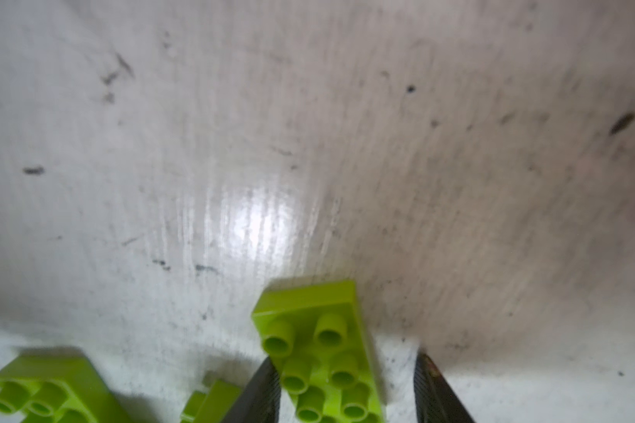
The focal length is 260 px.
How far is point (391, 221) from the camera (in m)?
0.077
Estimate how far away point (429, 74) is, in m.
0.061
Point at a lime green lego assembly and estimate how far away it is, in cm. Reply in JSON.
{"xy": [56, 389], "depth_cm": 9.8}
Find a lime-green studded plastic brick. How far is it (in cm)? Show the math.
Position in the image: (308, 320)
Edges: (280, 378), (371, 356)
Size in the image = √((371 - 280)² + (378 - 356)²) = 94 px
True size ≈ 3.0 cm
Distance from the camera = focal length · true size / size in the image = 260 · 3.0 / 94 = 8.3 cm
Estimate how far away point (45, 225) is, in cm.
8.0
